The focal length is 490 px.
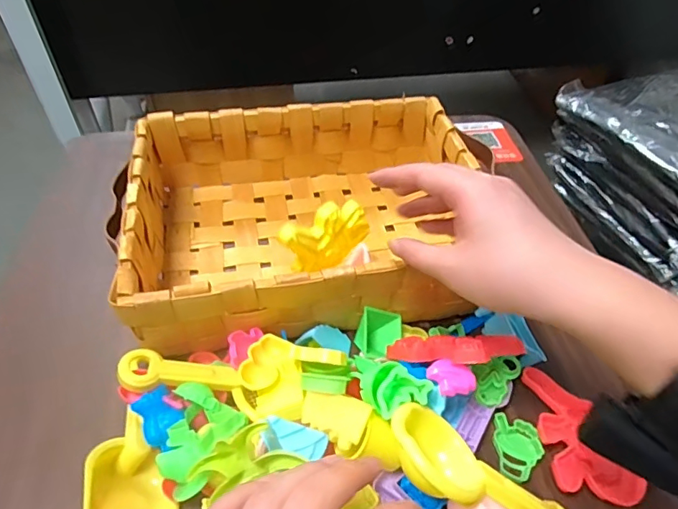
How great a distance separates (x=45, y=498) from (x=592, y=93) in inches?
38.42

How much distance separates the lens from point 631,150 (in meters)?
0.792

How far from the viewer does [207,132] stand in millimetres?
513

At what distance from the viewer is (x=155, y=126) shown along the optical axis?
496 millimetres

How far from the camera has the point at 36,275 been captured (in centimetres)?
47.3

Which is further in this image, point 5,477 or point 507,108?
point 507,108

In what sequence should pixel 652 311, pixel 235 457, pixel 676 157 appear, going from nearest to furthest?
pixel 652 311 → pixel 235 457 → pixel 676 157

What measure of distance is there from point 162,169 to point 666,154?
720mm

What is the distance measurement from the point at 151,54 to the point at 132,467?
3.531ft

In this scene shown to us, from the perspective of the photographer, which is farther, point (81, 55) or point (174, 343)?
point (81, 55)

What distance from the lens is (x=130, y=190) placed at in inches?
16.62

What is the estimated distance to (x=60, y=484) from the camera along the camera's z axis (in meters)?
0.346

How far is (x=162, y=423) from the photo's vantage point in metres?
0.344

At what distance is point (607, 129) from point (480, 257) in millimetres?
673

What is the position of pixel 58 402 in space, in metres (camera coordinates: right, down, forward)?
(-0.223, 0.117, 0.393)

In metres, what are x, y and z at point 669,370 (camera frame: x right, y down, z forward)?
(0.167, 0.059, 0.250)

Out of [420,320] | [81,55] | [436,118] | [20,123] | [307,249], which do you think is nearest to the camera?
[307,249]

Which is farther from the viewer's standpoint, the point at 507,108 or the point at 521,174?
the point at 507,108

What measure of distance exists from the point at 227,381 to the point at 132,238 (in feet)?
0.439

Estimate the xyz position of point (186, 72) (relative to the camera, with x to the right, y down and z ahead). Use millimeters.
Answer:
(-383, -457, 1242)

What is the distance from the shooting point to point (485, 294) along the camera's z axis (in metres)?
0.295

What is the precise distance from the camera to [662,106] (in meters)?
0.818

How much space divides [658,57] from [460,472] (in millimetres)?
1681
